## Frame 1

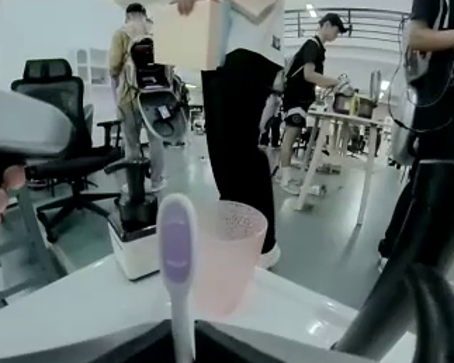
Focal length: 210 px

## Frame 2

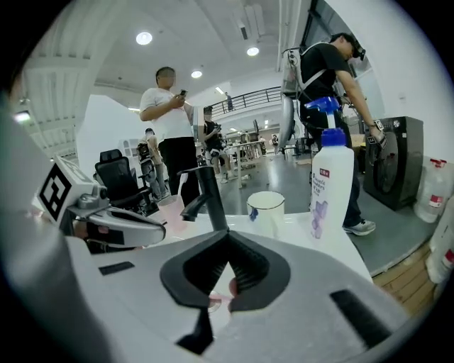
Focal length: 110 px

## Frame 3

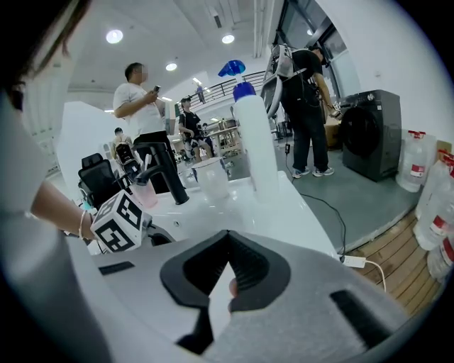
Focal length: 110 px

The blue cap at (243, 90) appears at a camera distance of 0.14 m.
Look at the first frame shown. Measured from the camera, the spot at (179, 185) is 2.08 m away.
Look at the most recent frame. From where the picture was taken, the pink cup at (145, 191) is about 0.30 m away.
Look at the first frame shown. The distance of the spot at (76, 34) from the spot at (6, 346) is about 4.25 m.
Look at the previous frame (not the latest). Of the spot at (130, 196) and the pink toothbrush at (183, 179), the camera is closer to the pink toothbrush at (183, 179).
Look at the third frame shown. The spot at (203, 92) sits 4.89 m from the camera.
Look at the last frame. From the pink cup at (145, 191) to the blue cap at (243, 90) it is 0.39 m.
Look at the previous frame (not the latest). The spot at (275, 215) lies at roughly 0.18 m from the camera.
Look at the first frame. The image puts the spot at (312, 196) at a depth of 2.00 m.
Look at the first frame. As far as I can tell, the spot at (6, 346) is 0.09 m from the camera.
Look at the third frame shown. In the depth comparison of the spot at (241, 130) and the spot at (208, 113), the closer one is the spot at (241, 130).
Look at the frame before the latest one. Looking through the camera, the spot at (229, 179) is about 2.53 m away.
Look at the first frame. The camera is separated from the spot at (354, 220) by 1.60 m.
